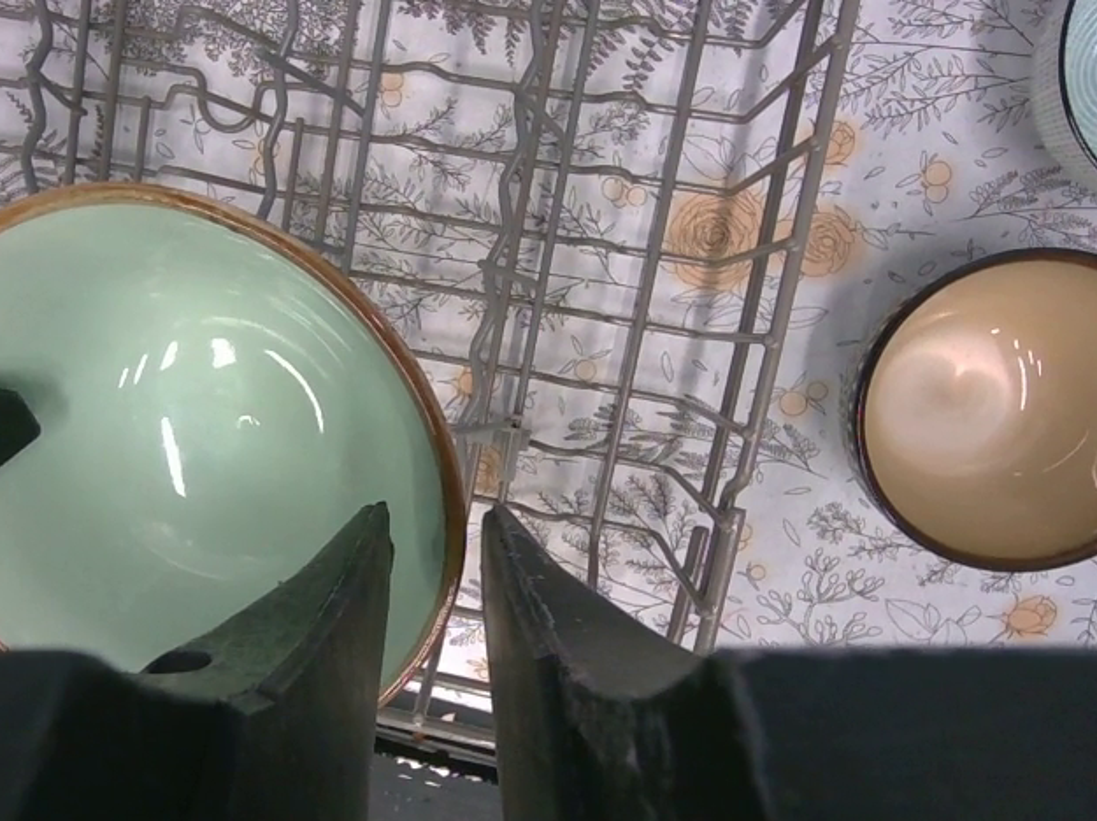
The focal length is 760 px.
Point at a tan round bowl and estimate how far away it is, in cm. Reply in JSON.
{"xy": [1017, 378], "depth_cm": 29.6}
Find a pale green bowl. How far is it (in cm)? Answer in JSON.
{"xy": [215, 376], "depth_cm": 16.2}
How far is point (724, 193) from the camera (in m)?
0.30
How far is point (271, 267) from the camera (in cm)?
13.6
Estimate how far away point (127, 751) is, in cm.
3.6
